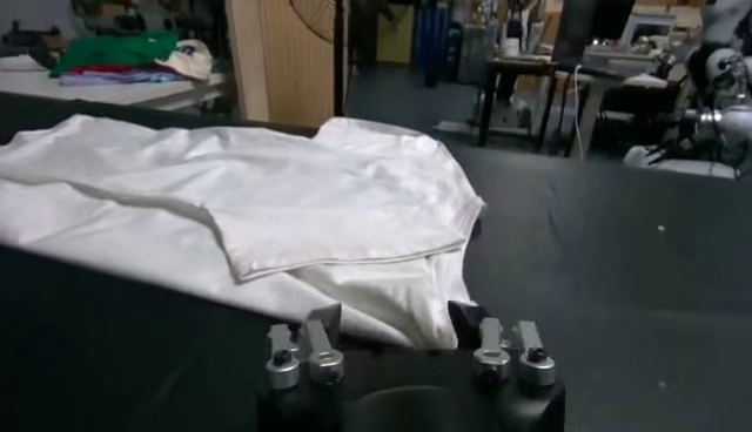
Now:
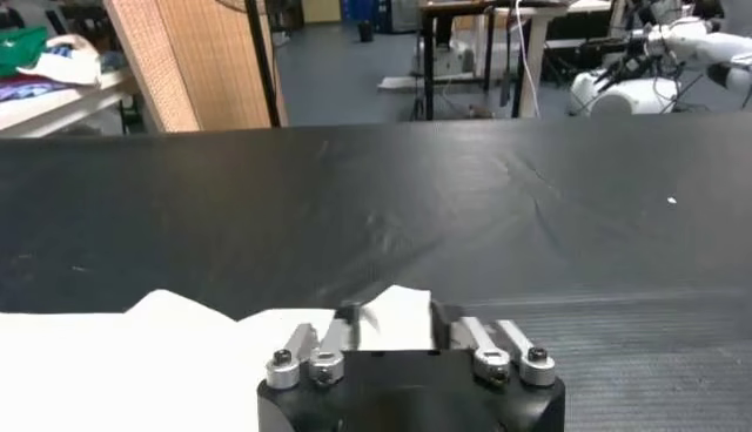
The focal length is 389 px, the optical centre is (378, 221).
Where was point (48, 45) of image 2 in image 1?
[178, 45]
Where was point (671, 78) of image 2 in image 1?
[730, 164]
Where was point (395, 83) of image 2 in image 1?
[450, 127]
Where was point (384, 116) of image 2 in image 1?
hidden
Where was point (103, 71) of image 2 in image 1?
[213, 71]
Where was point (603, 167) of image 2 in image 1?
[614, 199]
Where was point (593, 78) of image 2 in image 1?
[646, 151]
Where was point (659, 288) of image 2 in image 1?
[632, 276]
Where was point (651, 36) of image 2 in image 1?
[703, 118]
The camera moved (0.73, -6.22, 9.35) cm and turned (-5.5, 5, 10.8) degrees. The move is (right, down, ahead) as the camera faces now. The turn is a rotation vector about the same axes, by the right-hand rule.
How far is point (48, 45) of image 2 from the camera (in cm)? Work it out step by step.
Same point in image 1: (178, 45)
Lens distortion: small
Without the rotation = (178, 45) rotated by (5.5, -5, -10.8) degrees = (85, 36)
Shift in x = 85 - 48 = 37 px
Pixels from centre = 85 - 378 = -293 px
Depth = (focal length × move right - pixels from centre × move ahead) / shift = (389 × 0.73 - (-293) × 9.35) / 37 = (283.97 - (-2739.55)) / 37 = 3023.52 / 37 = 81.7 cm
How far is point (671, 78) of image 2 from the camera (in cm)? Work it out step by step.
Same point in image 1: (730, 164)
Lens distortion: small
Without the rotation = (730, 164) rotated by (5.5, -5, -10.8) degrees = (662, 71)
Shift in x = 662 - 671 = -9 px, too small to triangulate
Depth by eye ≈ 218.8 cm
